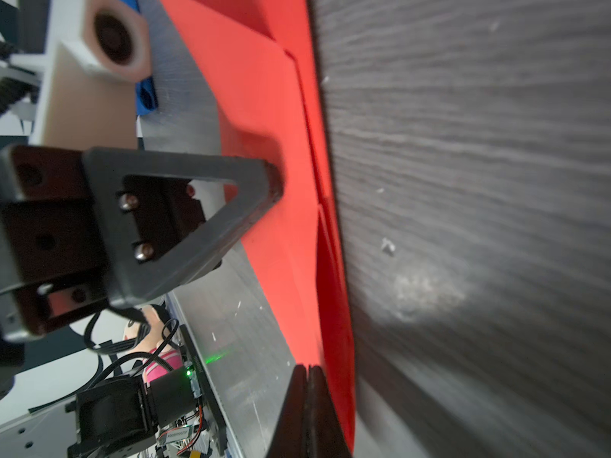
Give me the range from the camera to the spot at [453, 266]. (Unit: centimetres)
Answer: 6.0 centimetres
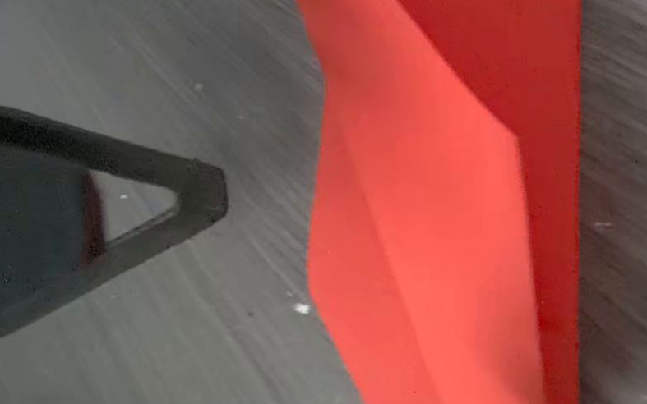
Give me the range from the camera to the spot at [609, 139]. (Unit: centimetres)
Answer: 12.7 centimetres
